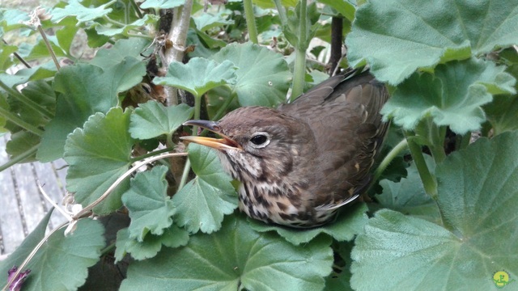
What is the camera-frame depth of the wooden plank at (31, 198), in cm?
62.8
